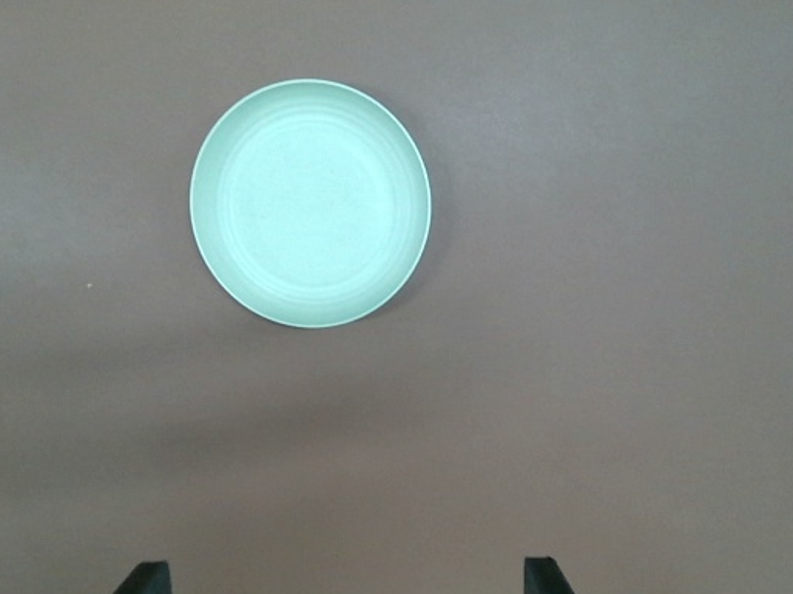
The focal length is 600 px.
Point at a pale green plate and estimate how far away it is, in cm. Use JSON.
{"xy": [310, 202], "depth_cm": 57.0}
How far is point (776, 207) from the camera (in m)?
0.562
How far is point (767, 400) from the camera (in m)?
0.606
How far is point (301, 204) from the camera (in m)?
0.571
